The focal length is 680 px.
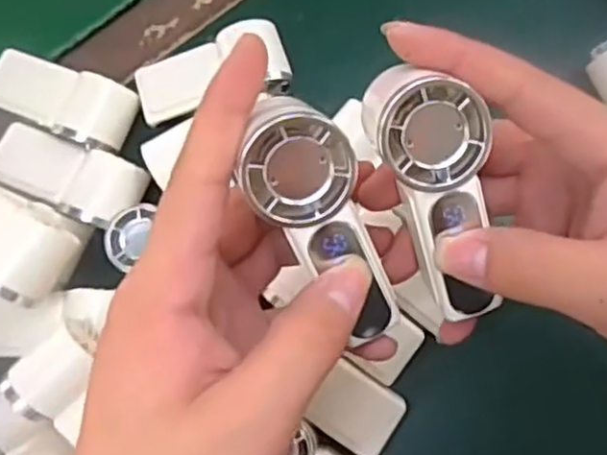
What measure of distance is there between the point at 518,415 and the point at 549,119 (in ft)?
0.822

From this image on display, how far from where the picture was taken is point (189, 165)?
0.766 feet

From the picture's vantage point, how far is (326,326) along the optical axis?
0.235m

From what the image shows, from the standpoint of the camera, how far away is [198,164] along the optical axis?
0.762ft

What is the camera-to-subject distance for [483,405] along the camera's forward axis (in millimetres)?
430

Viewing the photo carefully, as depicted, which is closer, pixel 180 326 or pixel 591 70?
pixel 180 326

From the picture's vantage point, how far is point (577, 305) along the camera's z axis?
0.221 m

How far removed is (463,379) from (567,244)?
0.761ft

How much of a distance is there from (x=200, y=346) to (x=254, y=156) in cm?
6.4

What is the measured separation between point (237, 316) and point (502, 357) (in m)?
0.220

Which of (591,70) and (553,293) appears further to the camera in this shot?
(591,70)

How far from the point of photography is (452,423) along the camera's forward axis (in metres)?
0.432

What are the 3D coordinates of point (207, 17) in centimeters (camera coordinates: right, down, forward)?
(-6.2, -14.1, 47.0)

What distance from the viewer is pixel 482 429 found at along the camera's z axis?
427 mm

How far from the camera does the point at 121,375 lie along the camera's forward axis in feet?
0.772

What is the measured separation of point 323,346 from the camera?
23.3 cm

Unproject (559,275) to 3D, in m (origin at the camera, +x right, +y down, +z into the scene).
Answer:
(0.086, 0.016, 0.220)

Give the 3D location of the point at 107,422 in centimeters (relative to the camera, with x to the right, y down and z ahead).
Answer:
(-6.0, 6.2, 23.4)

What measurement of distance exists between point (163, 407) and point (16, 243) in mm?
202
